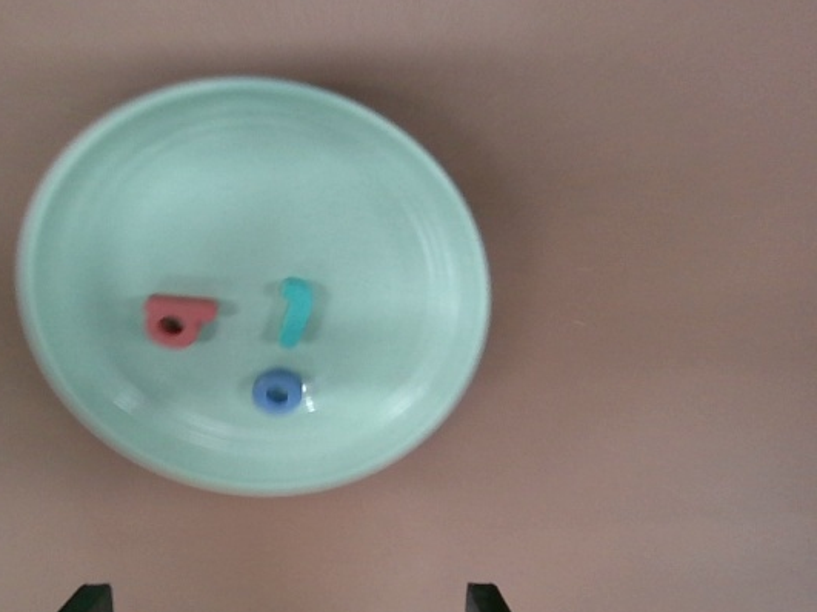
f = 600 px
Query: the pale mint-green plate at (110, 180), width
Answer in cm. Tell me briefly.
Result: The span of the pale mint-green plate at (110, 180) from edge to edge is 19.6 cm.
Query: Work out how far the pale mint-green plate at (110, 180) is from the camera's viewpoint. Answer in cm. Tell me briefly.
Result: The depth of the pale mint-green plate at (110, 180) is 23.8 cm.
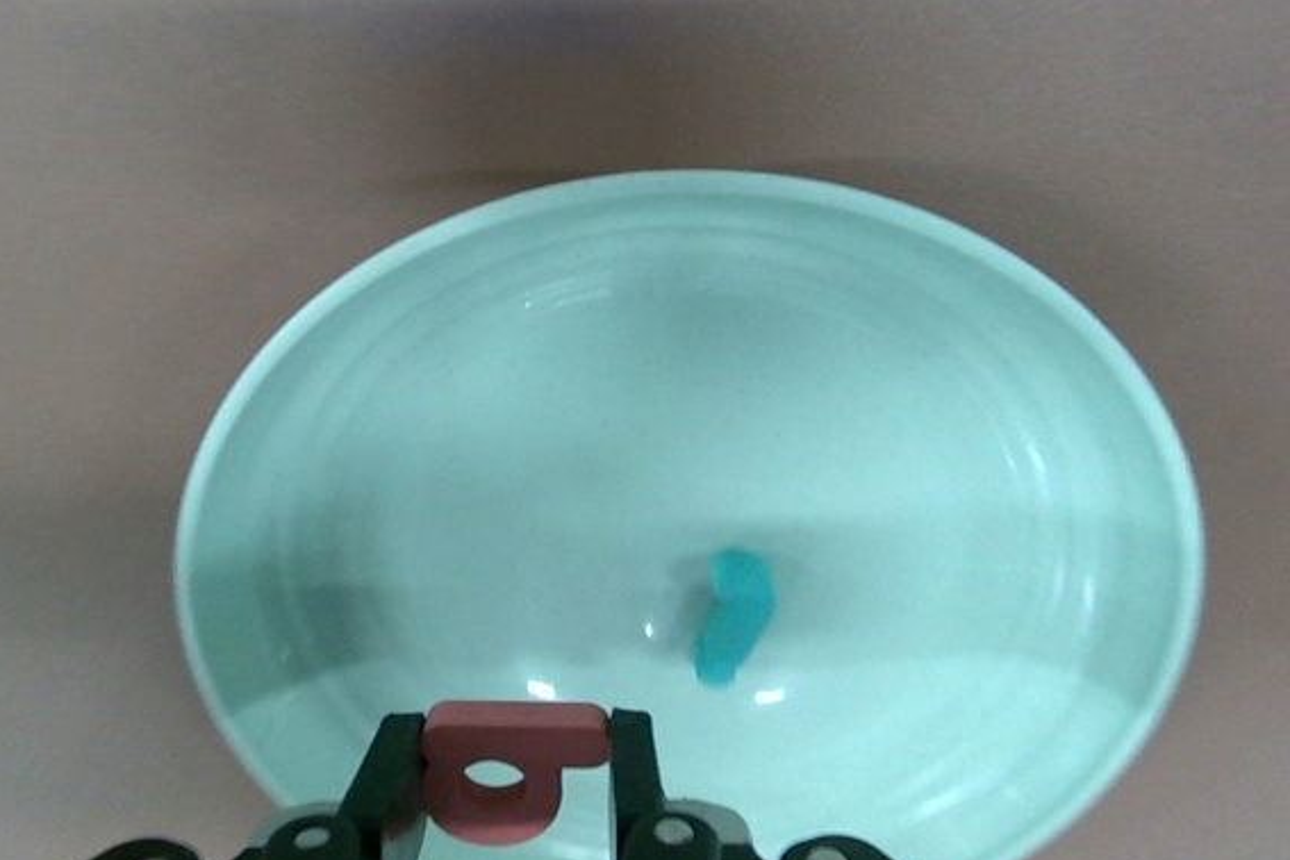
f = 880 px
Query: the green plate at (517, 465), width
Answer in cm. Tell me briefly.
Result: The span of the green plate at (517, 465) from edge to edge is 18.3 cm.
Query: Work out how far the green plate at (517, 465) is from the camera's viewpoint. Answer in cm. Tell me briefly.
Result: The depth of the green plate at (517, 465) is 17.9 cm.
